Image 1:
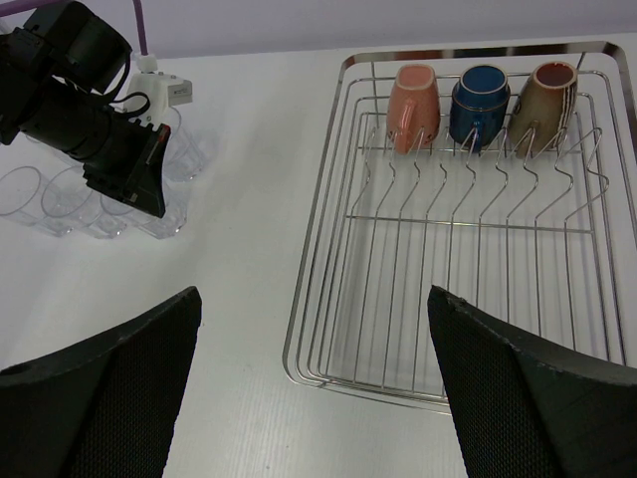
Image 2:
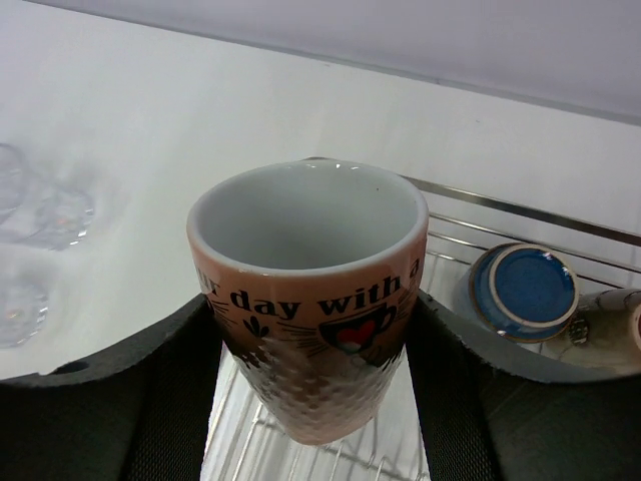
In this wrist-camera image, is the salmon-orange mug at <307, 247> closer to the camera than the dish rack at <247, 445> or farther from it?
Closer.
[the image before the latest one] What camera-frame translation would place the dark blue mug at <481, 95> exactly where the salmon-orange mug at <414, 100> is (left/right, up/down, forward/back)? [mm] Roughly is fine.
Left 70 millimeters, down 0 millimeters, forward 17 millimeters.
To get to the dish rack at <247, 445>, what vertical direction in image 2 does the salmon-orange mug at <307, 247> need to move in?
Down.
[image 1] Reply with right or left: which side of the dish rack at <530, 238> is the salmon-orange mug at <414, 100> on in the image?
Left.
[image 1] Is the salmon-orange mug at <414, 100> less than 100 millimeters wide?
Yes.
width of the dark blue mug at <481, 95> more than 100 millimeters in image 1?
No.
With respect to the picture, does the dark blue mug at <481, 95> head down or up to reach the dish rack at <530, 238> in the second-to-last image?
Down.
